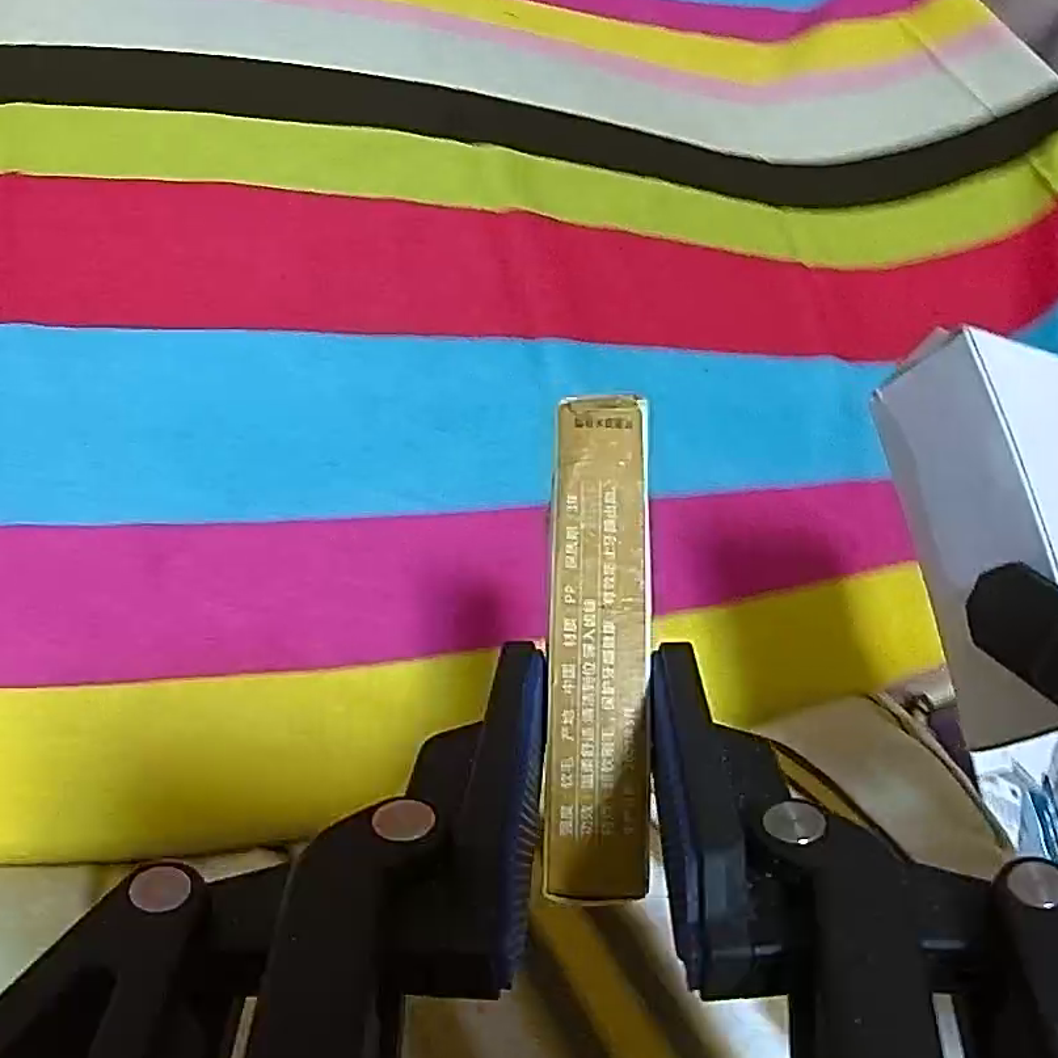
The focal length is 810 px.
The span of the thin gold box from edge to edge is 1.6 centimetres.
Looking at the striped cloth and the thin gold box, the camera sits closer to the thin gold box.
